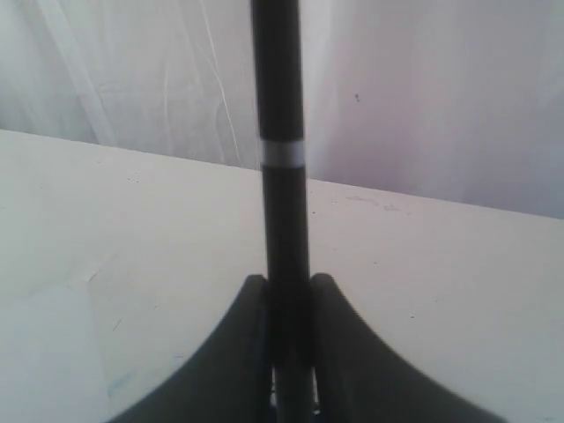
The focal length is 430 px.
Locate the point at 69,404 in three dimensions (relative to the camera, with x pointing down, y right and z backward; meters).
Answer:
(0.181, -0.180, -0.373)

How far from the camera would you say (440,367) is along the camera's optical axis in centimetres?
36.1

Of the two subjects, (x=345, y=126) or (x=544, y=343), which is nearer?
(x=544, y=343)

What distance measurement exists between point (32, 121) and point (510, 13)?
1.075m

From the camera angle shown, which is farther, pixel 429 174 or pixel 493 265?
pixel 429 174

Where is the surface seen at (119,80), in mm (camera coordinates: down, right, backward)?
(-219, -316, -854)

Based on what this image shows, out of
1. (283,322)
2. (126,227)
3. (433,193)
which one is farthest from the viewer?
(433,193)

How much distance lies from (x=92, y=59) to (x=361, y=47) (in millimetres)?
560

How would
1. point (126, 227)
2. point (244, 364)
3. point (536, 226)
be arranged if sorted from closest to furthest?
point (244, 364)
point (536, 226)
point (126, 227)

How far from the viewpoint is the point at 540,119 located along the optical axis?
0.519m

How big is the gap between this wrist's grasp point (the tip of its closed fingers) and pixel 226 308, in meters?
0.337

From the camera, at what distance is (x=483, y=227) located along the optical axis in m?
0.494

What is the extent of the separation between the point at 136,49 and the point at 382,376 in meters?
0.819

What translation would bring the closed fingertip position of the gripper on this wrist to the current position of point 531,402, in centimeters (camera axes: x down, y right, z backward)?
(12.4, 18.6, -20.8)

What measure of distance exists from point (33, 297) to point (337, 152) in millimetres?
452

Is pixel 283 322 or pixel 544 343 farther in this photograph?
pixel 544 343

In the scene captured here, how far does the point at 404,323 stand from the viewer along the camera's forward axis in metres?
0.401

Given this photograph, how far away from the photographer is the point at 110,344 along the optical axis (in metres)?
0.423

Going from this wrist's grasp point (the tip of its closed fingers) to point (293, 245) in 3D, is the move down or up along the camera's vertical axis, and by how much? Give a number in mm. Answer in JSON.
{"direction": "up", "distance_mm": 22}

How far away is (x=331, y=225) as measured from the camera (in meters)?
0.534

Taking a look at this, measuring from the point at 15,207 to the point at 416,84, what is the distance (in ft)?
2.001

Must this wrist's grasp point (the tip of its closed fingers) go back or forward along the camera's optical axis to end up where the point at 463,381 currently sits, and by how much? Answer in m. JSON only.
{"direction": "forward", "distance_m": 0.229}

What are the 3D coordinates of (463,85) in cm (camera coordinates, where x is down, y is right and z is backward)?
(-13.3, 22.5, -53.9)

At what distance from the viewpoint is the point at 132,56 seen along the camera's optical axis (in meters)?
0.801

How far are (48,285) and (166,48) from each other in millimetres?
436

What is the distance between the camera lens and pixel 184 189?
65.0cm

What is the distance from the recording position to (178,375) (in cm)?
7.4
